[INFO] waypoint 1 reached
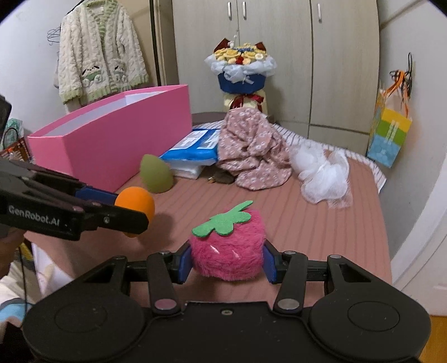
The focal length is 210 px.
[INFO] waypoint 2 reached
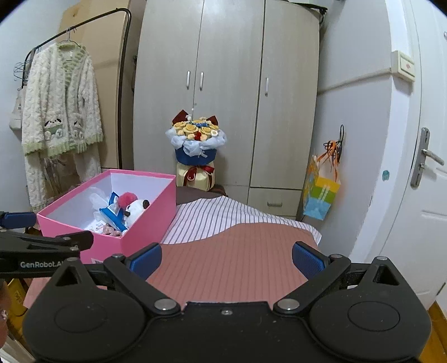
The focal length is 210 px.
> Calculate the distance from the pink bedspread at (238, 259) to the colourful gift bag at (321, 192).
57.0 cm.
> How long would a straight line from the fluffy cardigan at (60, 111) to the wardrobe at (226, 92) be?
92.9 cm.
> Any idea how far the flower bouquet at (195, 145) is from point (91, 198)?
52.0 cm.
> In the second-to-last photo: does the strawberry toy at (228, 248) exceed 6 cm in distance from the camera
Yes.
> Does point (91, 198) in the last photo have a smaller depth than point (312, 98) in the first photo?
Yes.
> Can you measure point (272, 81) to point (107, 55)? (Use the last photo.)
108.4 cm.
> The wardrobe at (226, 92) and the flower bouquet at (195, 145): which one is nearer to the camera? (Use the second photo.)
The flower bouquet.
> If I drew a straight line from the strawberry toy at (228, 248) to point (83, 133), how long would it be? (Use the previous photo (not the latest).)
22.1 cm.
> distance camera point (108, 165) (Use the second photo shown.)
127.8 cm.
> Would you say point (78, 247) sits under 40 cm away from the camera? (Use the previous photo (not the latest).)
Yes.
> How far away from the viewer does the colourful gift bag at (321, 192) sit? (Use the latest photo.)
81.3 cm.
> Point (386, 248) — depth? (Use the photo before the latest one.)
17.5 cm.
